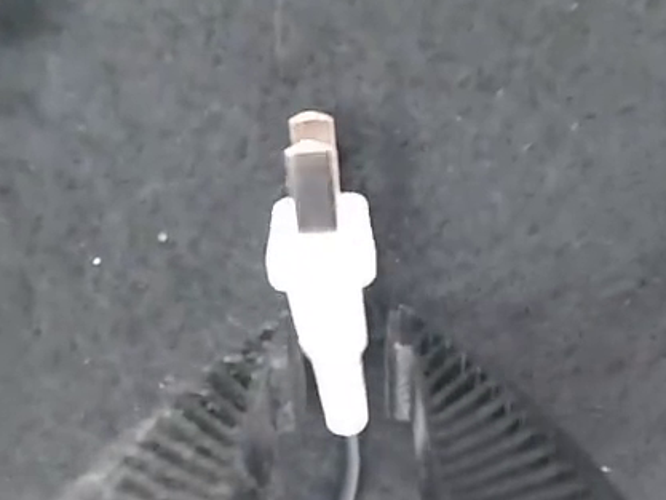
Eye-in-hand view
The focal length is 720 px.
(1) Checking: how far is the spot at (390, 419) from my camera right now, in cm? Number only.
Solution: 12.5
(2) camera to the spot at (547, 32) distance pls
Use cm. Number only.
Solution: 10.5
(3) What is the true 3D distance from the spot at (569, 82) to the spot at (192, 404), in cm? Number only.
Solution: 7.3
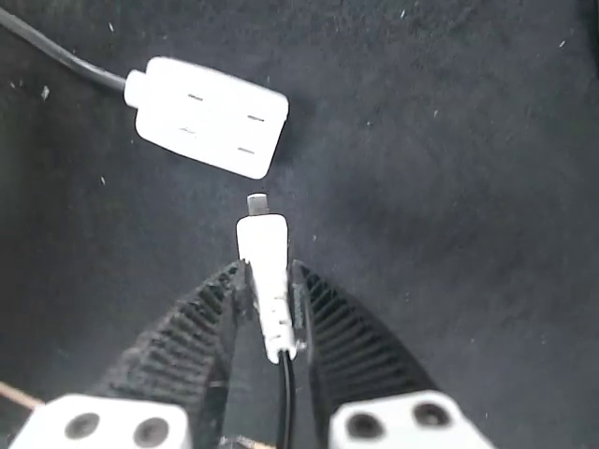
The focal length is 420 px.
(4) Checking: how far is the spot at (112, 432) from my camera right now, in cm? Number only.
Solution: 7.1
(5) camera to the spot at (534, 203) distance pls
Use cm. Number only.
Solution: 17.1
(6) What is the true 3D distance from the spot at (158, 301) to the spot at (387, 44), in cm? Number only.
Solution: 14.2
